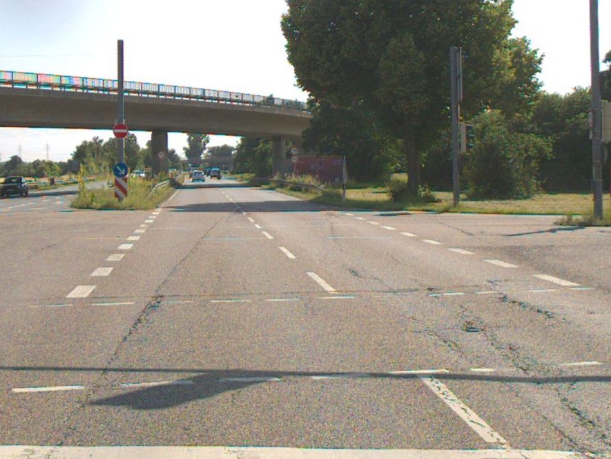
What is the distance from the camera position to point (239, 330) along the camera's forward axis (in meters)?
11.0

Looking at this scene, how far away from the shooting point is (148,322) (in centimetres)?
1145

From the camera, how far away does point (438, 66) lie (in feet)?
175

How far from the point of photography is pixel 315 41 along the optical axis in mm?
54363

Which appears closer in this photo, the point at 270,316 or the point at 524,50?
the point at 270,316

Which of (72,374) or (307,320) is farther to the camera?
(307,320)

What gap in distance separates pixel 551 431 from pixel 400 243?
696 inches

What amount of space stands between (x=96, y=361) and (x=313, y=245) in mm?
14826

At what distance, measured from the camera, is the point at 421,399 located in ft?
25.3

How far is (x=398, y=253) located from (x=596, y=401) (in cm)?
1350

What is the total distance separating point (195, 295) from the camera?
45.7ft

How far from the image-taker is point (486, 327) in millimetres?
11545

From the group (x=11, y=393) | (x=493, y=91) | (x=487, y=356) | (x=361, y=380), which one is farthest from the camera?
(x=493, y=91)

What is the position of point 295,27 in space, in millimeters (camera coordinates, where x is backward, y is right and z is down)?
(-55182, -521, -9580)

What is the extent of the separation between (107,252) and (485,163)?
47926 mm

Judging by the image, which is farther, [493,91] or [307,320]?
[493,91]

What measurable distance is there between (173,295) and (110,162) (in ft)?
102

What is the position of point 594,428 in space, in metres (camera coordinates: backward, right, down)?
(-7.00, 1.75, 1.15)

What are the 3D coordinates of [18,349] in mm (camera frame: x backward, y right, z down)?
(-9558, -2474, 989)

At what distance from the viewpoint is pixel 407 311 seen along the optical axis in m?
12.6

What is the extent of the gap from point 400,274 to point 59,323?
7.00 metres

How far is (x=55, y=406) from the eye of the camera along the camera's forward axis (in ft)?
23.8

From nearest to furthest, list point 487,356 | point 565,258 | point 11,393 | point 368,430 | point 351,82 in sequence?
point 368,430 < point 11,393 < point 487,356 < point 565,258 < point 351,82
